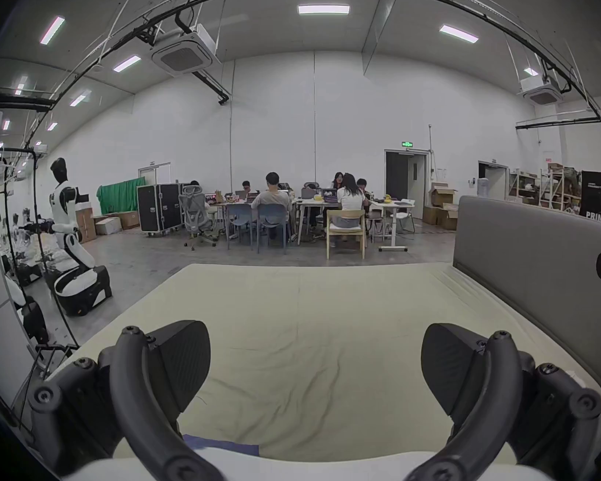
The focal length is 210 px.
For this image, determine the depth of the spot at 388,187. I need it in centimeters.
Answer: Approximately 627.0 cm
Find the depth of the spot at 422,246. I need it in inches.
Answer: Approximately 132.2 in
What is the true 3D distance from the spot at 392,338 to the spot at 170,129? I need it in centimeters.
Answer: Approximately 821.3 cm
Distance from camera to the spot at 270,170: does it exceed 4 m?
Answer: Yes
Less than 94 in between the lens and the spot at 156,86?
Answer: No
